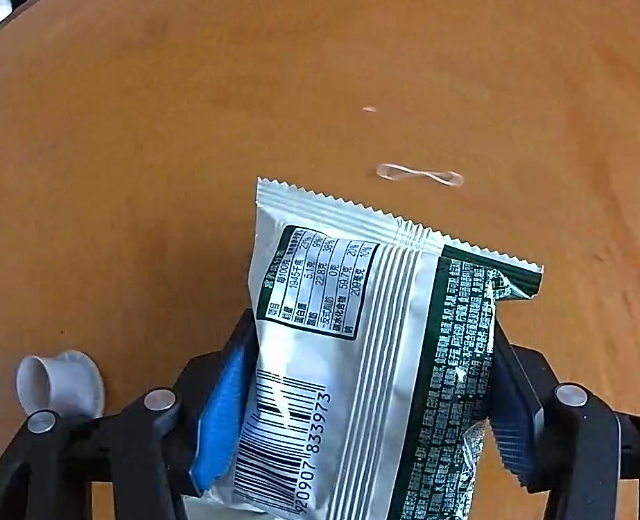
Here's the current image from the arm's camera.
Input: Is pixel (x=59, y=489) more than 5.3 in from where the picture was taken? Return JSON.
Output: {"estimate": false}
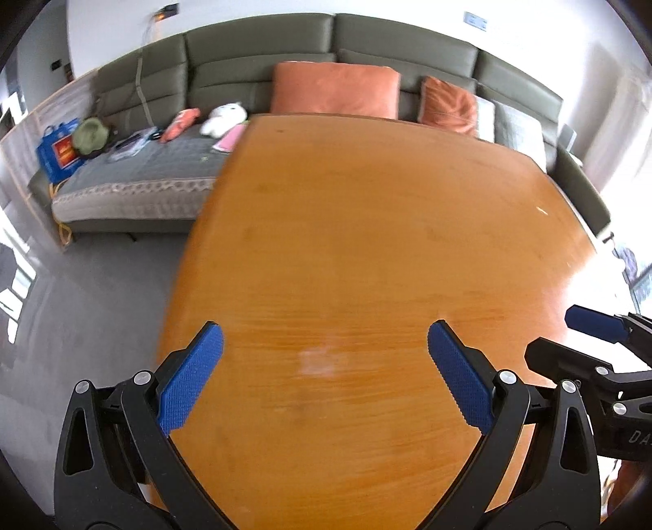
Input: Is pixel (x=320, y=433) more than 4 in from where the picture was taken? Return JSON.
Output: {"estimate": true}
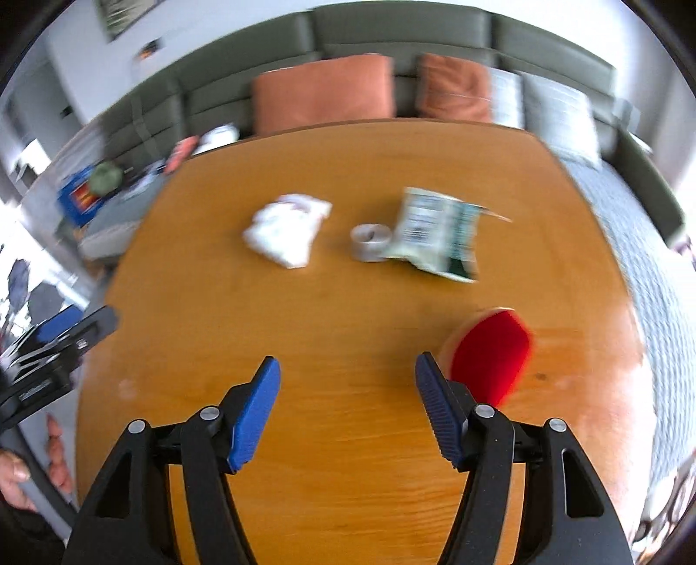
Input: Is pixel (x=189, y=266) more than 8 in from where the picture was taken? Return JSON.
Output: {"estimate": true}
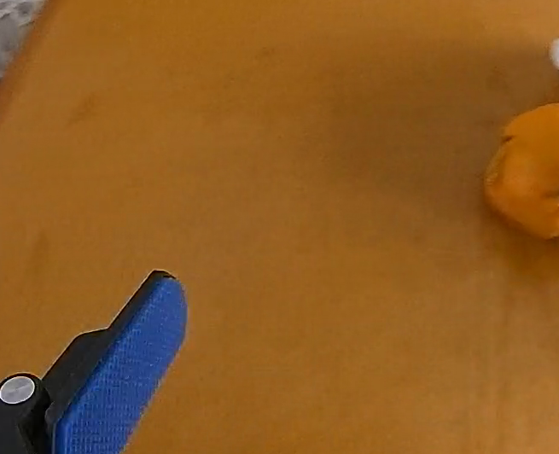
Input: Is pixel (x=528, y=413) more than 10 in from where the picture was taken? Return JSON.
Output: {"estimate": false}
